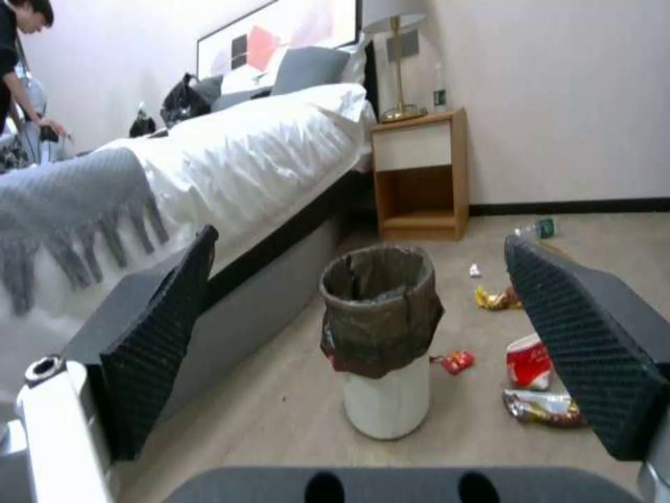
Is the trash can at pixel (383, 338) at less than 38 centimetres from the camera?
nope

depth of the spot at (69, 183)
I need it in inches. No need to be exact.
Somewhere near 26 inches.

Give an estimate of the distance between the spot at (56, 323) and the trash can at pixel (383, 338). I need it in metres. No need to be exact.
The distance is about 0.60 metres.

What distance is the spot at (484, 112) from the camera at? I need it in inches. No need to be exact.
It's roughly 66 inches from the lens.

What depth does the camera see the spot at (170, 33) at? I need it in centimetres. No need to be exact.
Around 260 centimetres.

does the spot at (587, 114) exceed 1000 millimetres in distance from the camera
yep

